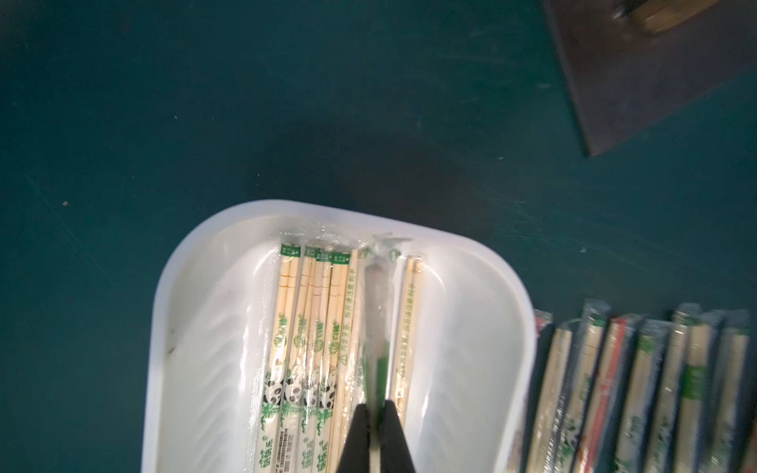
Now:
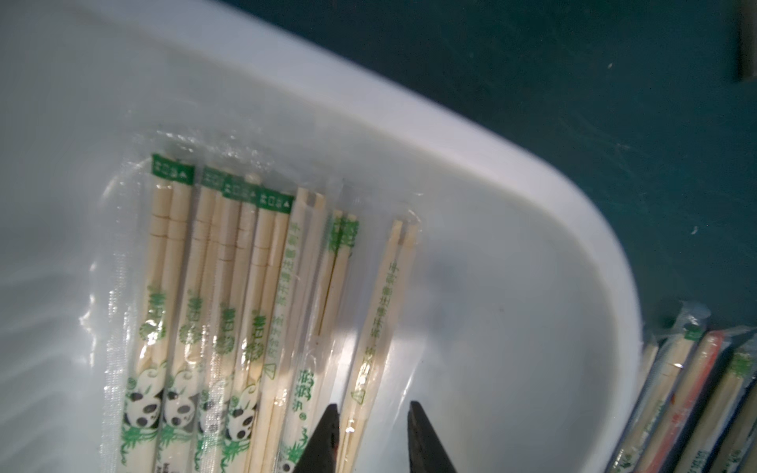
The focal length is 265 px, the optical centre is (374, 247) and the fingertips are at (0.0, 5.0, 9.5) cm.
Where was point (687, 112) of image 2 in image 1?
[558, 178]
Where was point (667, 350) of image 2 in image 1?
[583, 334]
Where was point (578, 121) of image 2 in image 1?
[487, 190]
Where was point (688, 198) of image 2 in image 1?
[573, 229]
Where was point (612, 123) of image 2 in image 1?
[509, 189]
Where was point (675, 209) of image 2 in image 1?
[565, 236]
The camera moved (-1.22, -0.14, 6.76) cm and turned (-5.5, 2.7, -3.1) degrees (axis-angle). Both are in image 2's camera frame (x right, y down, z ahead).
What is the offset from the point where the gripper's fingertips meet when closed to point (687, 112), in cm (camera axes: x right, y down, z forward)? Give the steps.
Same point in image 1: (558, 178)
Lens distortion: small
With the camera's turn undone = (558, 178) rotated by (5.5, -2.7, 3.1) degrees = (549, 163)
Shift in x = 549 − 687 = -138 px
Pixels from centre = 549 − 374 = 175 px
Depth = (focal length × move right − pixels from centre × move ahead) / shift = (265 × (-1.22) − 175 × 6.76) / (-138) = (-323.3 − 1183) / (-138) = -1506.3 / (-138) = 10.9 cm
Right of the camera ≈ 12.9 cm
Down from the camera ≈ -5.3 cm
From the fingertips = (right, down, depth) − fingertips = (12.9, -5.3, 10.9) − (0.0, 5.0, 9.5) = (12.9, -10.3, 1.4) cm
Would the fingertips close on that exact spot? no
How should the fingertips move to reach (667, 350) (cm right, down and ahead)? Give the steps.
Same point in image 1: (583, 334)
Lens distortion: small
With the camera's turn undone = (583, 334) rotated by (5.5, -2.7, 3.1) degrees = (554, 314)
Shift in x = 554 − 667 = -113 px
Pixels from centre = 554 − 374 = 180 px
Depth = (focal length × move right − pixels from centre × move ahead) / shift = (265 × (-1.22) − 180 × 6.76) / (-113) = (-323.3 − 1216.8) / (-113) = -1540.1 / (-113) = 13.6 cm
Right of the camera ≈ 15.2 cm
Down from the camera ≈ 4.9 cm
From the fingertips = (right, down, depth) − fingertips = (15.2, 4.9, 13.6) − (0.0, 5.0, 9.5) = (15.2, -0.1, 4.1) cm
Would the fingertips close on that exact spot? no
